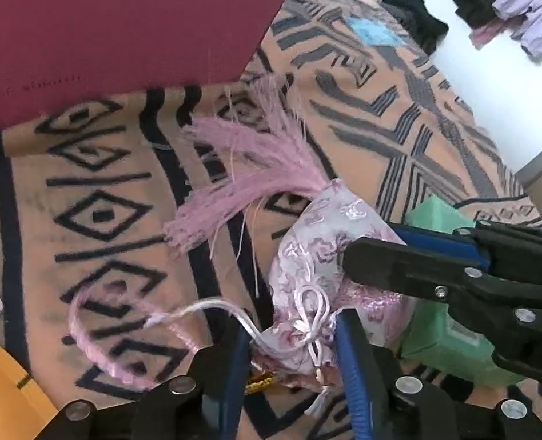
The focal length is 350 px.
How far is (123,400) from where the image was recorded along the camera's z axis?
104mm

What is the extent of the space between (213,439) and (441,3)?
1.861m

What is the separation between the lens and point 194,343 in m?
0.128

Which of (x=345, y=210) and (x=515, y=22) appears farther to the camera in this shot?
(x=515, y=22)

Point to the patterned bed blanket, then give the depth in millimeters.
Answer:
[111, 182], 145 millimeters

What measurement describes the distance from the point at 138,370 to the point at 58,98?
118 millimetres

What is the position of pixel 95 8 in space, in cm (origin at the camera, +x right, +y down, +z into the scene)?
(-6.7, -8.0, 10.3)

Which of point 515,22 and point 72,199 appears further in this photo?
point 515,22

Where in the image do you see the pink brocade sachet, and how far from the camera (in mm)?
(329, 262), 136 mm

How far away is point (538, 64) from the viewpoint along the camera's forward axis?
3.339ft

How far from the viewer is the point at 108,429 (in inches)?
2.55

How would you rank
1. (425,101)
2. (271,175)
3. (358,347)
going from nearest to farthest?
(358,347) → (271,175) → (425,101)

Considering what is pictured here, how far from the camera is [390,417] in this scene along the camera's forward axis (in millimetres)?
68

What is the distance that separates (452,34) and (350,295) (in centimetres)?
168.8

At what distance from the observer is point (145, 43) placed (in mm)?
135

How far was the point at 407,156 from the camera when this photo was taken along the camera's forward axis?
275mm

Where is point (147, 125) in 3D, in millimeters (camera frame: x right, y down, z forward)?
(-65, -49, 172)

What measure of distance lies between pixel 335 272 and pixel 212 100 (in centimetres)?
11.6

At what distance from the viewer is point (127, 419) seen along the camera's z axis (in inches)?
2.70
